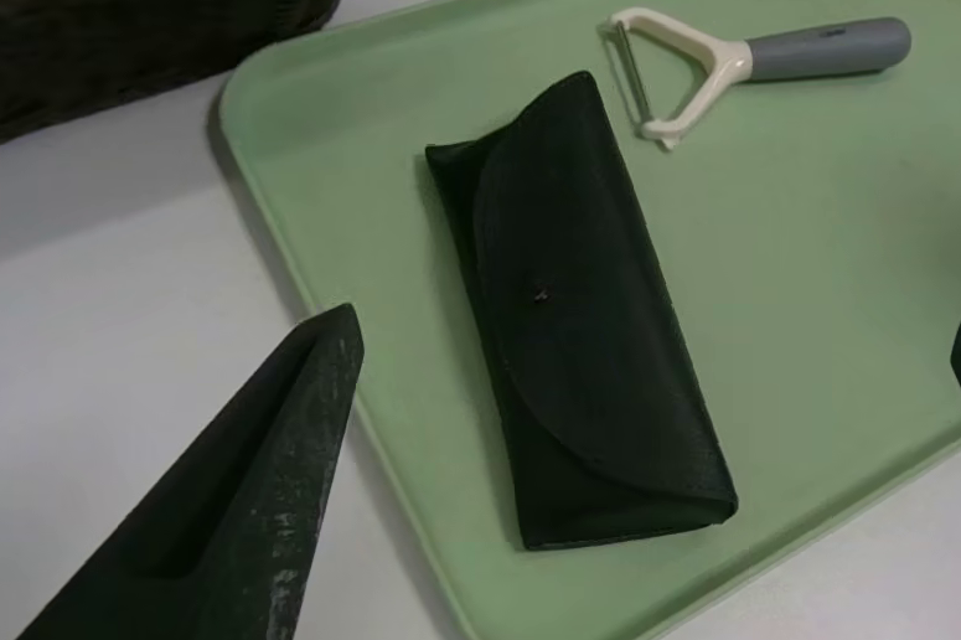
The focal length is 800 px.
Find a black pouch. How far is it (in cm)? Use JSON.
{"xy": [577, 316], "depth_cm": 26.9}
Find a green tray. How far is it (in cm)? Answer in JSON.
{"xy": [915, 280], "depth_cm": 34.4}
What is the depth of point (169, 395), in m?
0.27
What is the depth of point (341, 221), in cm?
30.4
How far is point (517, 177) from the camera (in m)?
0.29
